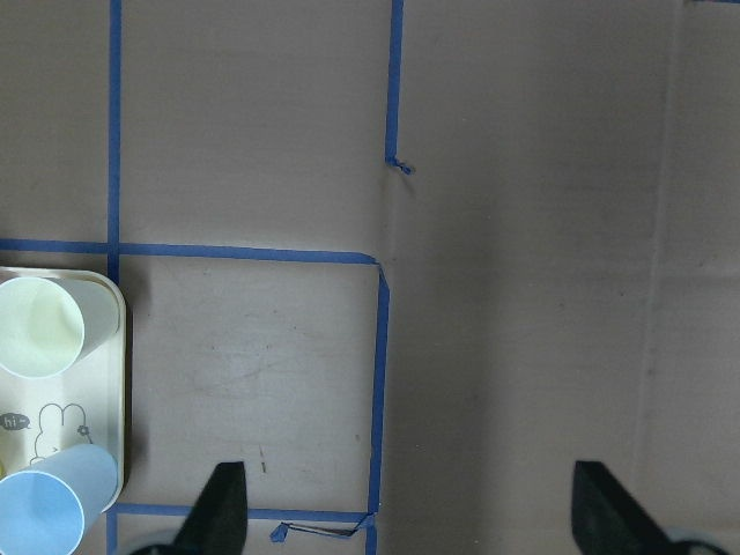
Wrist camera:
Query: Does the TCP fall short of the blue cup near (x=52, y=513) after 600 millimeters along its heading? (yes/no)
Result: no
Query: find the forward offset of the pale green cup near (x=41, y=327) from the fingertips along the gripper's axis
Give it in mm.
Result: 293 millimeters
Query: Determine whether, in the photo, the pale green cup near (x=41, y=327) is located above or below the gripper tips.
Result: above
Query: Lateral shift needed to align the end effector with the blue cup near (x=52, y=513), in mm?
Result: 290 millimeters to the left
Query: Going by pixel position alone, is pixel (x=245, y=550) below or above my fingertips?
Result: below
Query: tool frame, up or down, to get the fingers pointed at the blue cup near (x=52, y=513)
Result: down
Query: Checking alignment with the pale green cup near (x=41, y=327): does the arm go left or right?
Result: left
